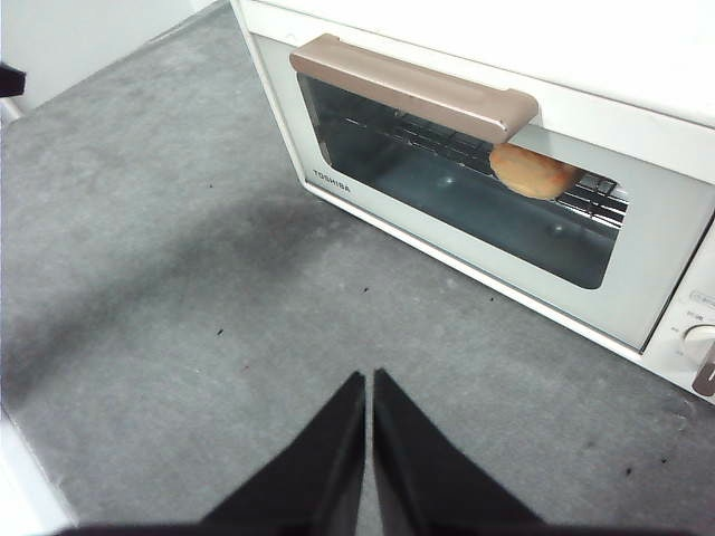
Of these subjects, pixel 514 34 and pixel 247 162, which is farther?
pixel 247 162

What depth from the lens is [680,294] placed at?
24.6 centimetres

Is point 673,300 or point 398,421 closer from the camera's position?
point 398,421

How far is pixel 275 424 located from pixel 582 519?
20.0cm

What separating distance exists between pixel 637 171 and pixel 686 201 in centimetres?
2.3

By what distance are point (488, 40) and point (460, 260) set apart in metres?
0.176

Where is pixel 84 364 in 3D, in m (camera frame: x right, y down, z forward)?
(-0.229, 0.080, 0.411)

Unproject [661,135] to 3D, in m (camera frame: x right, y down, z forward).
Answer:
(0.114, -0.050, 0.195)

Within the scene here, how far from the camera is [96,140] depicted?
0.607m

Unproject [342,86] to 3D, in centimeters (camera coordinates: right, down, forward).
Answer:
(-1.3, -9.6, 27.0)

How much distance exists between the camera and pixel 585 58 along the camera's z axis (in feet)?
0.668

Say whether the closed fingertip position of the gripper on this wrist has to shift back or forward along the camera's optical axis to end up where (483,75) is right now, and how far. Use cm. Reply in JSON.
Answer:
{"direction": "forward", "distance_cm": 10.7}

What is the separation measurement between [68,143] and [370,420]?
521mm

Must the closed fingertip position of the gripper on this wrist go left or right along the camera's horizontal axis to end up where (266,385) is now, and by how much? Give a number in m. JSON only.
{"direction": "left", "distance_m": 0.075}

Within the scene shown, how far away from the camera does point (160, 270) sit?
1.509 feet

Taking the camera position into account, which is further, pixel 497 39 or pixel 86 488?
pixel 86 488

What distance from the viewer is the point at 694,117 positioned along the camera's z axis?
0.599 ft

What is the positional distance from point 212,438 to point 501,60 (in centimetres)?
30.0

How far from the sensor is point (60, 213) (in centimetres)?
53.4

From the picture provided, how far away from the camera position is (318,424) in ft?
0.306

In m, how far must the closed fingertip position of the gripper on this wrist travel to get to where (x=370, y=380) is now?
0.243

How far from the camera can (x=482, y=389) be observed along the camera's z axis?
343 mm

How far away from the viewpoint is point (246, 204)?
495 mm

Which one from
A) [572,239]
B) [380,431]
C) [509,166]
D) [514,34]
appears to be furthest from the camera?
[572,239]

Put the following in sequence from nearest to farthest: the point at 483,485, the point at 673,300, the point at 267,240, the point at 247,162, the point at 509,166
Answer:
1. the point at 483,485
2. the point at 673,300
3. the point at 509,166
4. the point at 267,240
5. the point at 247,162

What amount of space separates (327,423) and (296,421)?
0.272m

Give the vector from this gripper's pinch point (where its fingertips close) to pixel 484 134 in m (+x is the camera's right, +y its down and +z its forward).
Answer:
(0.049, -0.086, 0.092)
